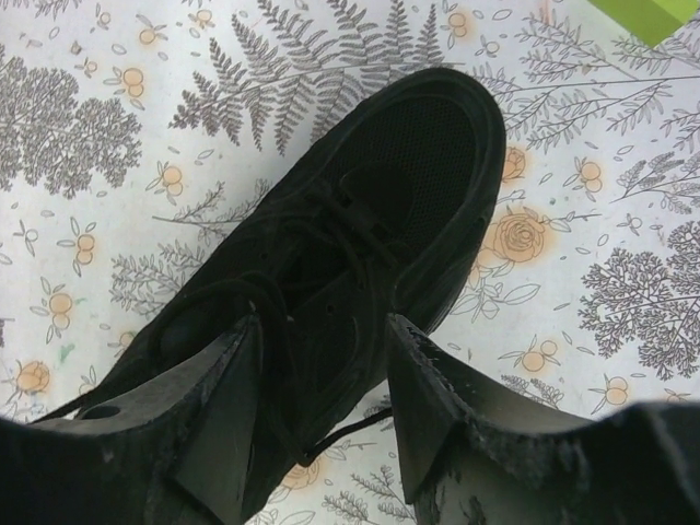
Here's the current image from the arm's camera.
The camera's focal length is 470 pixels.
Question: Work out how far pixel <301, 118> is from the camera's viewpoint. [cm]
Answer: 25.9 cm.

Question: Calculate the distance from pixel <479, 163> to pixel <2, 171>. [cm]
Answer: 25.6 cm.

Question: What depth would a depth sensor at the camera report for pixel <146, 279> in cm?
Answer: 25.5 cm.

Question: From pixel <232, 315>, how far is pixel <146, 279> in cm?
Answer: 12.9 cm.

